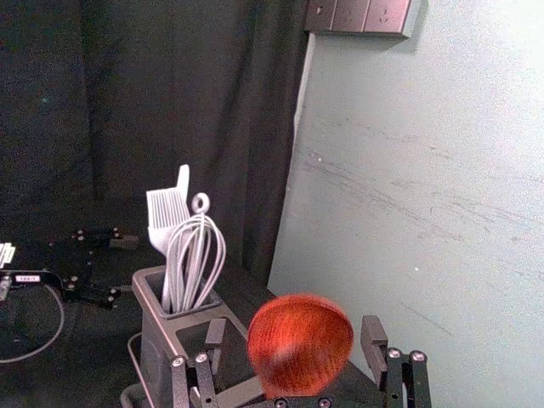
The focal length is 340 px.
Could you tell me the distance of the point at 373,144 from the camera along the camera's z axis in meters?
0.746

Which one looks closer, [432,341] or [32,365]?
[32,365]

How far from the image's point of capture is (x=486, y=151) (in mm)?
580

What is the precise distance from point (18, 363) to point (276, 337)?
34.6cm

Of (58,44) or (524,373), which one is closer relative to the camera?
(524,373)

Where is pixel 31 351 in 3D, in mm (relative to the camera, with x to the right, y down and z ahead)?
(-282, 172, 389)

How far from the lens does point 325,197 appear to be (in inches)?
34.12

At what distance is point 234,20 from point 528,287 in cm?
79.1

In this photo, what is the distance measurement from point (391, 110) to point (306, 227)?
1.243 feet

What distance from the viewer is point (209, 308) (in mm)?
280

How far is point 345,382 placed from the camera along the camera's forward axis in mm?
435

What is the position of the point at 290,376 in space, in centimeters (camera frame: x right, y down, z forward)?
(1.2, 10.6, 20.5)

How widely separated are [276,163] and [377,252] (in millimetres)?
348

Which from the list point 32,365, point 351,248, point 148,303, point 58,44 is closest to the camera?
point 148,303

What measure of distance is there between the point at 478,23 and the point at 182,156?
26.72 inches

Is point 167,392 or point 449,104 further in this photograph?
point 449,104

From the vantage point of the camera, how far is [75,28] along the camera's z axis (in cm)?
62.8

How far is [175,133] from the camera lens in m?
0.825

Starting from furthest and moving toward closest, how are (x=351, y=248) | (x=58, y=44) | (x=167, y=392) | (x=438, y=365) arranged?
(x=351, y=248) → (x=438, y=365) → (x=58, y=44) → (x=167, y=392)

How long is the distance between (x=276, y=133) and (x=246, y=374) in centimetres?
72.5

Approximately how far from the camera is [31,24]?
59.7cm

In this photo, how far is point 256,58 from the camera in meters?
0.818

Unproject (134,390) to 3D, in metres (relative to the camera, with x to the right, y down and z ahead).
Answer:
(-0.146, 0.198, 0.353)
